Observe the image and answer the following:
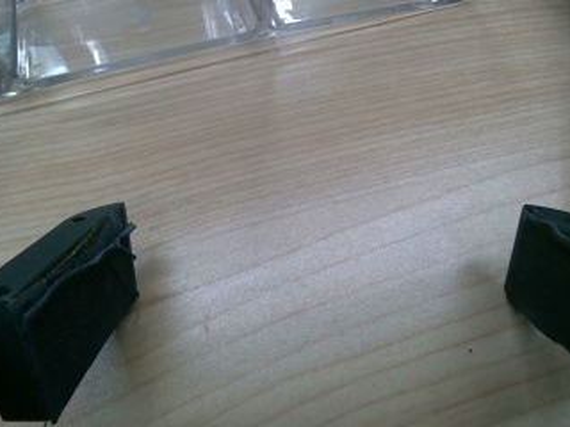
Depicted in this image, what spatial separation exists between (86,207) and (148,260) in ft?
0.082

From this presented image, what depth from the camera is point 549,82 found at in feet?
0.404

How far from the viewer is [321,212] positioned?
4.06 inches

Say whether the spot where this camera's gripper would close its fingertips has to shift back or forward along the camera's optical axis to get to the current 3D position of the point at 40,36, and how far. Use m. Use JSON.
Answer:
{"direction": "forward", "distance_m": 0.019}

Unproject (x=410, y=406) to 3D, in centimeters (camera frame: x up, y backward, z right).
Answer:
(-4.2, -8.3, 2.7)

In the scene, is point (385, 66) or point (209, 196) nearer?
point (209, 196)

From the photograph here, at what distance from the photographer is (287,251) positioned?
0.323ft

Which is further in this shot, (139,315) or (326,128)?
(326,128)

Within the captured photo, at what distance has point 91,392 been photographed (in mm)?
84

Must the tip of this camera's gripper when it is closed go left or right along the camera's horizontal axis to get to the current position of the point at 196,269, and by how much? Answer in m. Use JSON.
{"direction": "left", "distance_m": 0.031}

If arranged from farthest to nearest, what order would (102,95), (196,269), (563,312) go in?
(102,95) → (196,269) → (563,312)

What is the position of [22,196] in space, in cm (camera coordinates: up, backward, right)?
(0.5, -10.5, -7.3)

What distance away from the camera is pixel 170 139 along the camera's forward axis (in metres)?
0.113

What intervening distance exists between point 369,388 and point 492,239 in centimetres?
5.0

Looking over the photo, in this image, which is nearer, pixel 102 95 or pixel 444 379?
pixel 444 379

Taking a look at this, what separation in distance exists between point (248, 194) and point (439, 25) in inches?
3.62

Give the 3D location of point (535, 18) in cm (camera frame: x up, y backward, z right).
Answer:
(6.8, -13.6, 8.8)

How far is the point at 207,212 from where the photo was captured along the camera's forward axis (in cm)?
10.3

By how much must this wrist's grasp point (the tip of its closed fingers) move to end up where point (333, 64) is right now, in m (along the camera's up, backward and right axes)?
(0.055, -0.013, 0.007)

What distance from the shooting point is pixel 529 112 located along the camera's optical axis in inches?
4.64

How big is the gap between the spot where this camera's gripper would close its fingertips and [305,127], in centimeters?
3.2

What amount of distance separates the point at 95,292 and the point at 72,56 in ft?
0.315

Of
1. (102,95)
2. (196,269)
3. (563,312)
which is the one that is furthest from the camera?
(102,95)

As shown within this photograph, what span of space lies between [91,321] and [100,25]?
0.111m

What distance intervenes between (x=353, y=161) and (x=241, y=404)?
0.226 feet

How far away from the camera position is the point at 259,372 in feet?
0.282

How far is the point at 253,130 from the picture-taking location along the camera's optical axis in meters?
0.114
